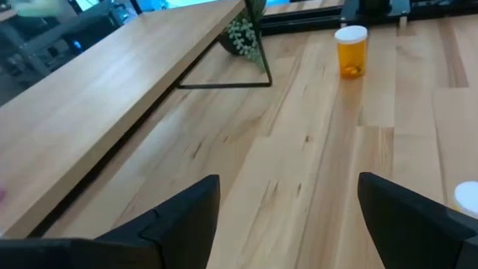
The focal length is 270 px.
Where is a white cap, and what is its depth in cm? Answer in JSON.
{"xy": [351, 34], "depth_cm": 39.1}
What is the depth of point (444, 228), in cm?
6.2
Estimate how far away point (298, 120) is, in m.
0.386
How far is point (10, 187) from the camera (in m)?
0.182
